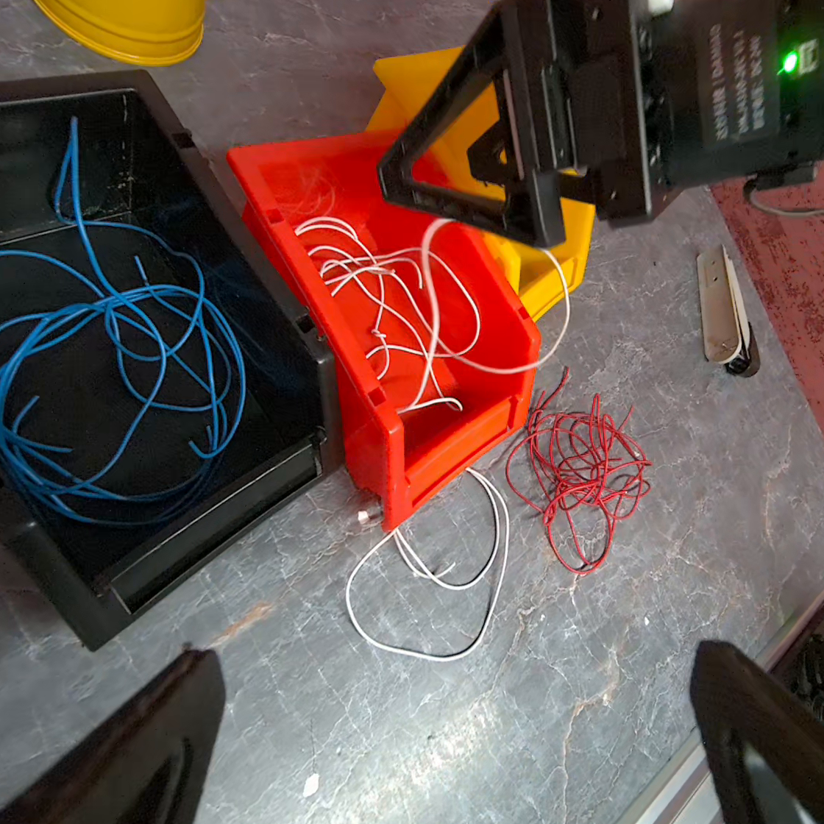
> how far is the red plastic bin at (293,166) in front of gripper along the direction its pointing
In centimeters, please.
20.1 centimeters
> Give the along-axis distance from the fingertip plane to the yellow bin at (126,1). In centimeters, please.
26.2 centimeters
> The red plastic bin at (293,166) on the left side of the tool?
yes
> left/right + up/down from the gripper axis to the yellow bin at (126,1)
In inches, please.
7.0 inches left; 5.6 inches up
